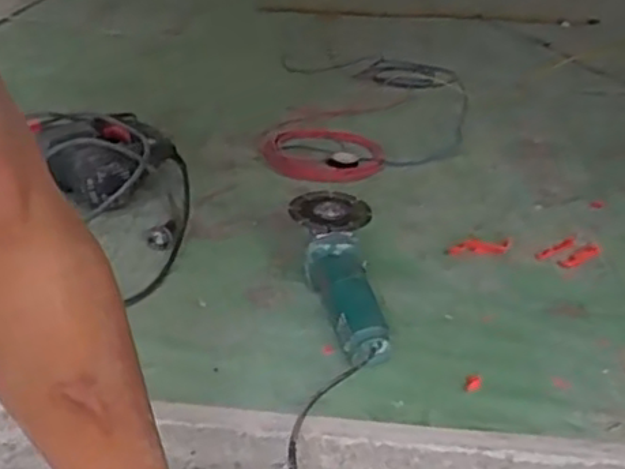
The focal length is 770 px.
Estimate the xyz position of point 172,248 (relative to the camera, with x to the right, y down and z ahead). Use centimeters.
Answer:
(-19.8, 2.1, 107.9)

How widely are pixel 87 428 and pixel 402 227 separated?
2.611 ft

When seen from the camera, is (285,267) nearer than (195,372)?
No

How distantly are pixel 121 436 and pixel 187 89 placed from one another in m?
1.50

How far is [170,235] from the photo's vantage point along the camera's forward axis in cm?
109.3

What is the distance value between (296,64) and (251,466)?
126.5 centimetres

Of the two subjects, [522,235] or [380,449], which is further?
[522,235]

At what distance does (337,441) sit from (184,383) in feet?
0.59

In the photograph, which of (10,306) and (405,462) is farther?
(405,462)

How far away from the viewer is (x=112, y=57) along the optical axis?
2.05 meters

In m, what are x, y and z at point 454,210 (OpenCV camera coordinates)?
(0.225, -0.036, 1.256)

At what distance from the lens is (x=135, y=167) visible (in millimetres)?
1187

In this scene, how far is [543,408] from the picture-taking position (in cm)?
81.9

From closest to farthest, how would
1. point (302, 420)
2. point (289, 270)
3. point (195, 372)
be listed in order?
point (302, 420) → point (195, 372) → point (289, 270)

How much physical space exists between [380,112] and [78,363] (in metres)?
1.23

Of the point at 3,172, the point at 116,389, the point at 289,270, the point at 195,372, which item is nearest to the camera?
the point at 3,172

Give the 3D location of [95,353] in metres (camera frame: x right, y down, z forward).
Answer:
(-0.139, 0.077, 0.484)

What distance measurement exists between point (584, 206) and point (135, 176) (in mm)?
710

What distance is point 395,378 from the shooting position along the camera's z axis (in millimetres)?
864

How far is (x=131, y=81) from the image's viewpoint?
1.99 m

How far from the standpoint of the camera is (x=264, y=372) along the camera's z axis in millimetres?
853

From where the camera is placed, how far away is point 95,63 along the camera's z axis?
204.9cm

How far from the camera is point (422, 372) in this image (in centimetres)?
87.7
